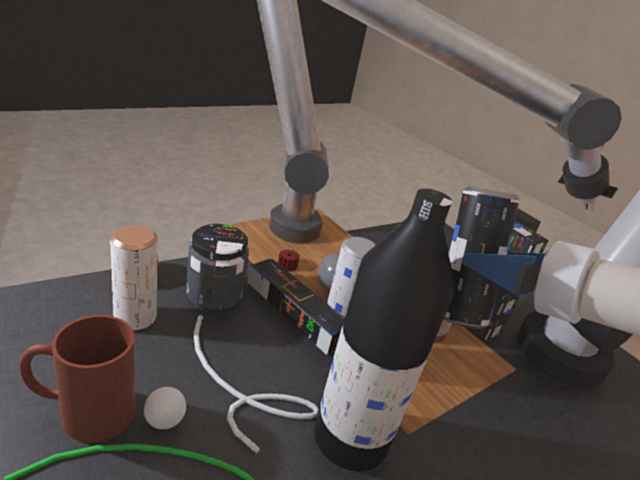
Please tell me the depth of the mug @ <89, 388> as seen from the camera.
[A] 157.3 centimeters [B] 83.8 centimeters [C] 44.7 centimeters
C
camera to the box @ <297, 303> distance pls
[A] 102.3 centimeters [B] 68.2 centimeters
B
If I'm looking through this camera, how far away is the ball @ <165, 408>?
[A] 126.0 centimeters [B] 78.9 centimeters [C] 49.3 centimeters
C
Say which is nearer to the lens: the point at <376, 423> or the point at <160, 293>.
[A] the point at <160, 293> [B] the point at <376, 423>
B
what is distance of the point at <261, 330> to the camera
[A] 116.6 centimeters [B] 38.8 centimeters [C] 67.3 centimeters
C
